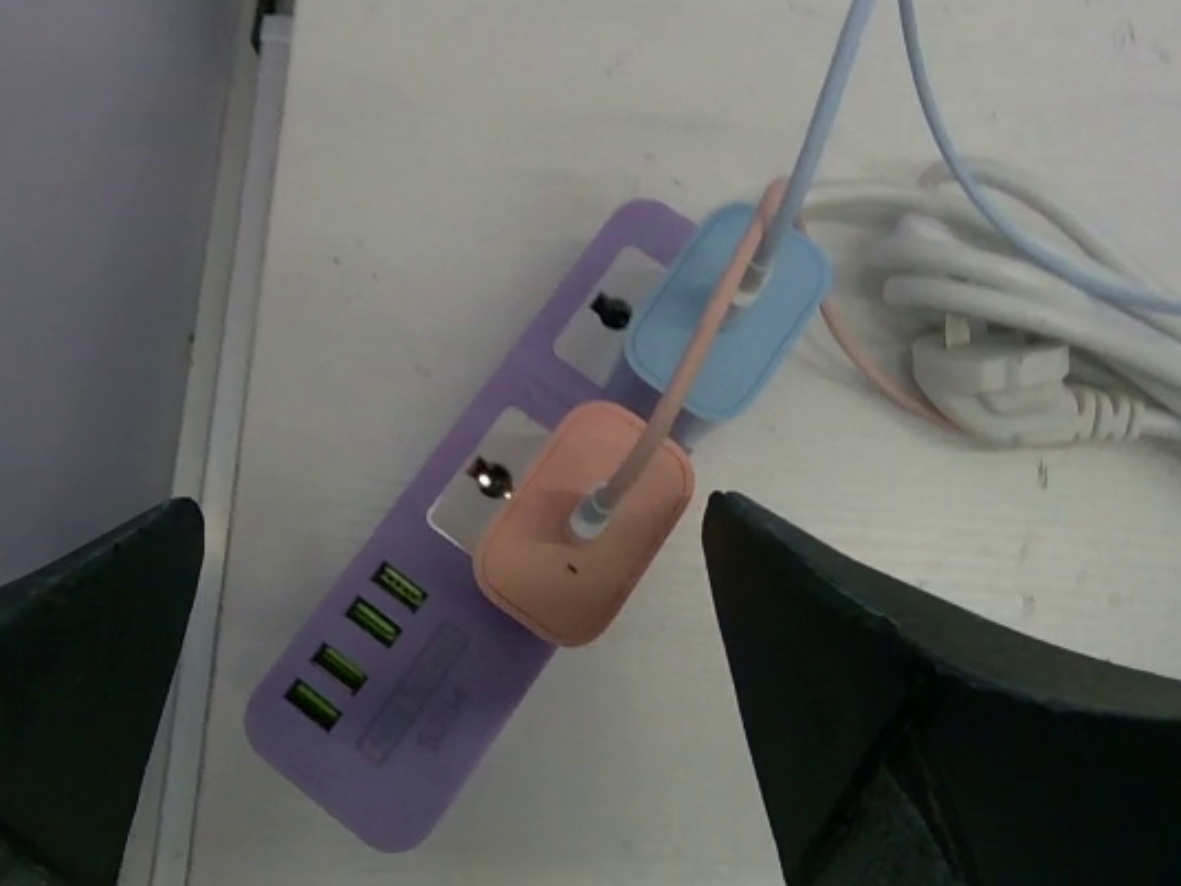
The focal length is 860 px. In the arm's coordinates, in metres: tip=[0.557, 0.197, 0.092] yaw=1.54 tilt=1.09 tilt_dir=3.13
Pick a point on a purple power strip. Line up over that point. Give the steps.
Purple power strip: at (436, 698)
Where the gripper would land: (470, 525)
Gap right in the picture ≈ -0.007 m
Gap up in the picture ≈ -0.036 m
Picture right, in the arm's axes = (cos(yaw), sin(yaw)) = (cos(1.54), sin(1.54)) = (0.031, 1.000)
Picture up, in the arm's axes = (-sin(yaw), cos(yaw)) = (-1.000, 0.031)
Move = gap right · picture right + gap up · picture up = -0.007 · (0.031, 1.000) + (-0.036) · (-1.000, 0.031) = (0.036, -0.008) m
Goal = tip + move = (0.557, 0.197) + (0.036, -0.008) = (0.593, 0.189) m
Distance to move = √(0.036² + (-0.008)²) = 0.037 m
Lined up already (within 0.02 m)? 0.037 ≥ 0.02, so no
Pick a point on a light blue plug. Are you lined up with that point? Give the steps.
Light blue plug: at (759, 335)
Where the gripper would land: (470, 525)
Gap right in the picture ≈ 0.056 m
Gap up in the picture ≈ 0.033 m
Picture right, in the arm's axes = (cos(yaw), sin(yaw)) = (cos(1.54), sin(1.54)) = (0.031, 1.000)
Picture up, in the arm's axes = (-sin(yaw), cos(yaw)) = (-1.000, 0.031)
Move = gap right · picture right + gap up · picture up = 0.056 · (0.031, 1.000) + 0.033 · (-1.000, 0.031) = (-0.031, 0.057) m
Goal = tip + move = (0.557, 0.197) + (-0.031, 0.057) = (0.526, 0.254) m
Distance to move = √((-0.031)² + 0.057²) = 0.065 m
Lined up (within 0.02 m)? 0.065 ≥ 0.02, so no
